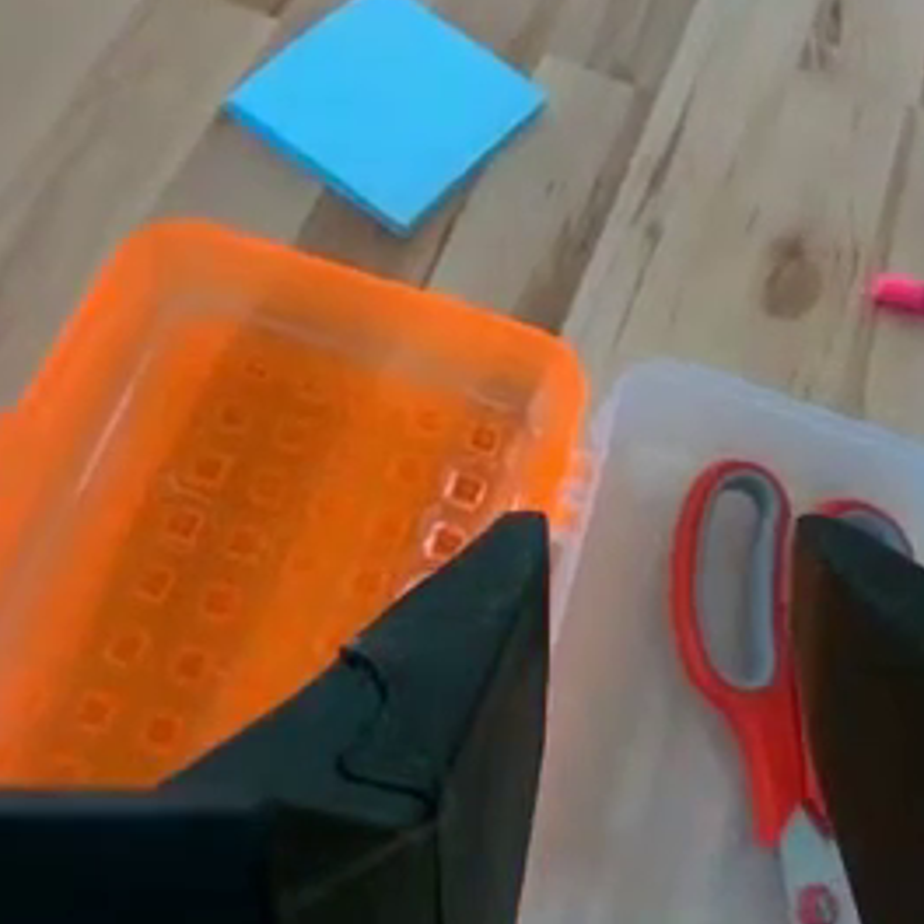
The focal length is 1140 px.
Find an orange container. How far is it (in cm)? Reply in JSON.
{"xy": [285, 421], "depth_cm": 32.3}
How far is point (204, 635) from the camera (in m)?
0.29
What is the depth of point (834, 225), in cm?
39.9
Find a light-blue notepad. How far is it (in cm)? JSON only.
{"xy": [386, 99], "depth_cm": 38.3}
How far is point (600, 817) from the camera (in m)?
0.29
